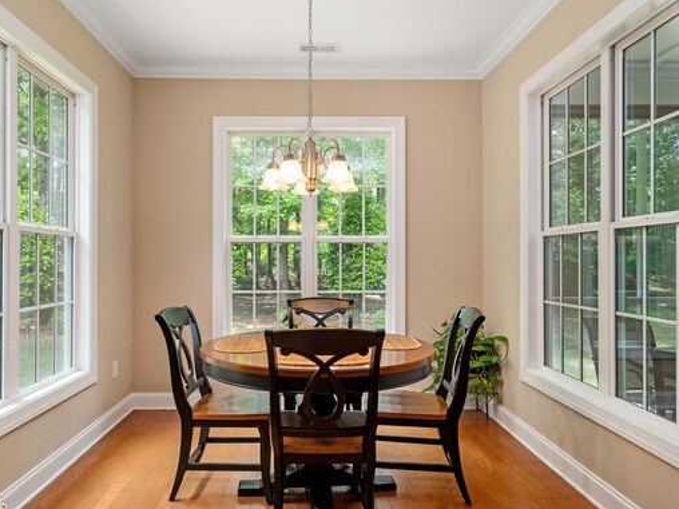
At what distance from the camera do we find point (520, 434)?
363 centimetres

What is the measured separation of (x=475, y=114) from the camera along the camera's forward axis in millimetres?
4406

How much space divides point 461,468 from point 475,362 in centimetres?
110

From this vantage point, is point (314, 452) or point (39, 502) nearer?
point (314, 452)

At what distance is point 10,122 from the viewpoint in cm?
253

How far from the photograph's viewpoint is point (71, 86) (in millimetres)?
3214

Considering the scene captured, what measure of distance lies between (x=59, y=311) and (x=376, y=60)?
2907 millimetres

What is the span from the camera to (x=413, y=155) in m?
4.37

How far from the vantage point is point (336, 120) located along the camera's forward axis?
14.2ft

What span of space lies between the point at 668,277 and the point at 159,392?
141 inches

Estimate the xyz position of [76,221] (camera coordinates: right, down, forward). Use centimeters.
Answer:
(-171, -22, 338)

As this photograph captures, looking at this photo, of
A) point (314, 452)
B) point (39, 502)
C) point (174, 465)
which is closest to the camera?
point (314, 452)

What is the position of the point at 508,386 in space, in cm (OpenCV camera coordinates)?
(122, 95, 390)

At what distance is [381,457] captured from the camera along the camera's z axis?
10.7 feet

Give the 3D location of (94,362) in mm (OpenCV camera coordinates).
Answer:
(-1615, 712, 3431)

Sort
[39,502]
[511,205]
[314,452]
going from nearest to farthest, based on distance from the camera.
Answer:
[314,452] < [39,502] < [511,205]

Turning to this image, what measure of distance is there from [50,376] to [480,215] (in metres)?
3.32

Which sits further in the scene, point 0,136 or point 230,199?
point 230,199

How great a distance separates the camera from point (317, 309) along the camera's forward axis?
3642mm

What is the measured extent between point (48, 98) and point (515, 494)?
11.2ft

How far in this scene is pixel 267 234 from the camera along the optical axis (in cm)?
440

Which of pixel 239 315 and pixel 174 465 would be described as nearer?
pixel 174 465

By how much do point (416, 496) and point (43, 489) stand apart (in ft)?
6.34
